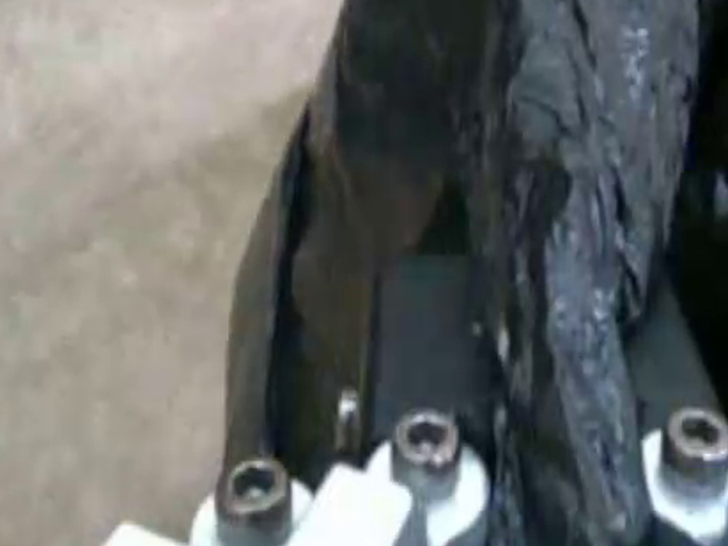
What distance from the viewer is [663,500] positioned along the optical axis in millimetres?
90

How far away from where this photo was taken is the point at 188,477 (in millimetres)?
423

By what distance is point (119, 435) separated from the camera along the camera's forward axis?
16.41 inches

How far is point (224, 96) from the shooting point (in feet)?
1.755

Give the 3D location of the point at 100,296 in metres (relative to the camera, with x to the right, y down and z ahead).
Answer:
(-0.132, 0.009, 0.441)

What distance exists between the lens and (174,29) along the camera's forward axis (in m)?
0.539

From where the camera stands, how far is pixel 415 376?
0.347 feet

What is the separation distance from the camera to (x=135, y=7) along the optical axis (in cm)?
53.1

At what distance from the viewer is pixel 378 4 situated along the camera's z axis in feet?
0.493

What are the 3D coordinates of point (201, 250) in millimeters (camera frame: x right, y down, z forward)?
(-89, -10, 480)

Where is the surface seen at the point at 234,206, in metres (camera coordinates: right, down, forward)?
(-0.074, -0.029, 0.502)

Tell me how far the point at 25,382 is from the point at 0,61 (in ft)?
0.475

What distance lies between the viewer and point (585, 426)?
0.300ft

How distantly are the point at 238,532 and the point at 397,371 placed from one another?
1.00 inches

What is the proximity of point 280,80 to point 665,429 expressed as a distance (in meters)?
0.489

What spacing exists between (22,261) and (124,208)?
0.193ft
